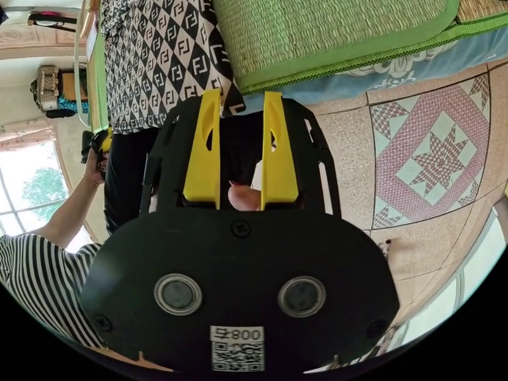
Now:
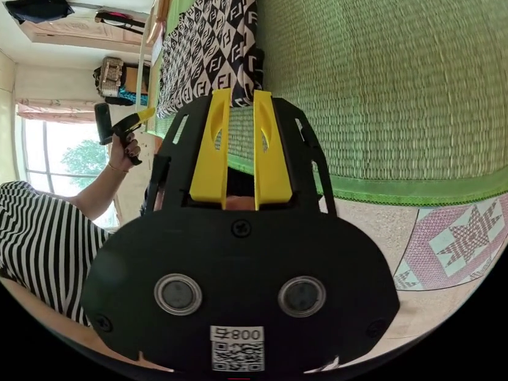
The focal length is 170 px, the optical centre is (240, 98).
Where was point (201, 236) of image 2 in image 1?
on the gripper
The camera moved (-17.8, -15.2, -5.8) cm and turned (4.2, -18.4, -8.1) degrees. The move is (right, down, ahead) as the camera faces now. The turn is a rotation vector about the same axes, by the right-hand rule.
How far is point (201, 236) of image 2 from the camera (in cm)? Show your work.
Same point in image 1: it moves with the camera, so can't triangulate
Estimated depth: about 4.2 cm
